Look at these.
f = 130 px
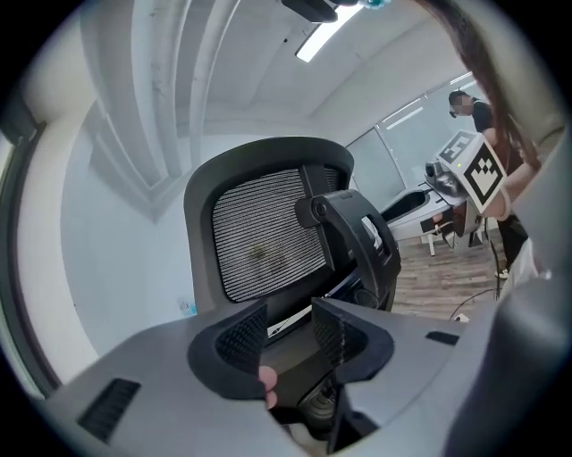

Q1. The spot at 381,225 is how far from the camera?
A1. 0.130 meters

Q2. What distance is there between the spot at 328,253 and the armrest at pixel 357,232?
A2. 0.065 meters

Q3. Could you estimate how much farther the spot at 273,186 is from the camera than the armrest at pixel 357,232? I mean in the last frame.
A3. 0.032 meters

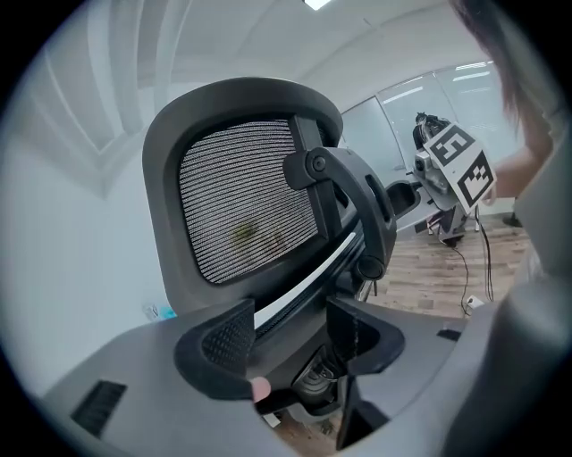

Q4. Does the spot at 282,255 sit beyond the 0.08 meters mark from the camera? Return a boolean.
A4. true

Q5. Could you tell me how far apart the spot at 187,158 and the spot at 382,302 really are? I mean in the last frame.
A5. 1.421 meters

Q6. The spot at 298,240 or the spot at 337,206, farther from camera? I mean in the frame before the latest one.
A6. the spot at 298,240

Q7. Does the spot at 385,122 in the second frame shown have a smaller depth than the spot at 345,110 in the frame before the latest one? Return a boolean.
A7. true

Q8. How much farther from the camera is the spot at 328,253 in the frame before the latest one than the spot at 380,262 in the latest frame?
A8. 0.074 meters

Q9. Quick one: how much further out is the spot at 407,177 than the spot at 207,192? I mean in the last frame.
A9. 1.582 meters

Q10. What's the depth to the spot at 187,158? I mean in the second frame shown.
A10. 0.080 meters

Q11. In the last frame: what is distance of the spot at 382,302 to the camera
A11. 0.935 meters

